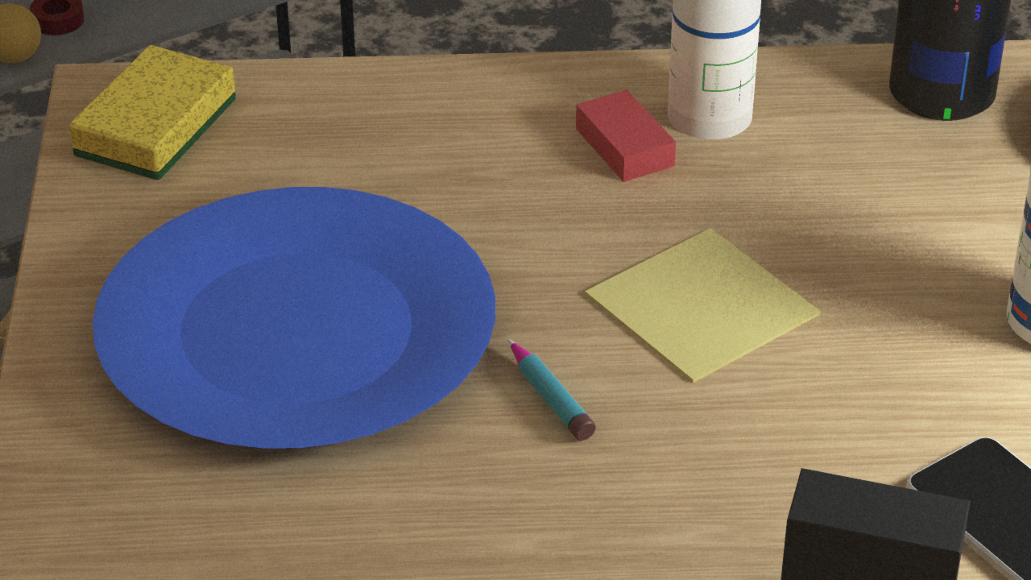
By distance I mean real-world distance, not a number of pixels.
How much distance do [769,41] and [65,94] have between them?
1.85m

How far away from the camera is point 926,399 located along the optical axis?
148.1 centimetres

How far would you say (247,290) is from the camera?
155.5cm

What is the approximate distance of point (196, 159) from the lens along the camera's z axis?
167.0 cm

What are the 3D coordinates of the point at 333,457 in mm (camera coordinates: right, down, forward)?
(-109, 101, 1442)

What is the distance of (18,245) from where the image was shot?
3076mm

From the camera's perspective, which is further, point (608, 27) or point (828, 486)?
point (608, 27)

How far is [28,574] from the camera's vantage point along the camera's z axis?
53.87 inches

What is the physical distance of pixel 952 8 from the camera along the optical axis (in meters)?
1.64

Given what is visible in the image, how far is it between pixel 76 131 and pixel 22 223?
45.06 inches

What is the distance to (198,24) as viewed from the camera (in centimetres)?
272.1

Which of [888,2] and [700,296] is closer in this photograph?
[700,296]

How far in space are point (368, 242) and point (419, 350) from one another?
0.11 meters

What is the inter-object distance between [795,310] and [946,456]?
16.0 cm

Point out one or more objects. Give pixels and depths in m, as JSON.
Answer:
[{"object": "tile", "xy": [702, 304], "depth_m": 1.545}, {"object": "marker", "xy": [553, 393], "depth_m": 1.465}]

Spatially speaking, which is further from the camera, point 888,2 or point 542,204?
point 888,2

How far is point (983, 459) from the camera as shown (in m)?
1.43

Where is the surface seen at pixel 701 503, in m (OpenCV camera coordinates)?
(0.109, 0.126, 1.411)
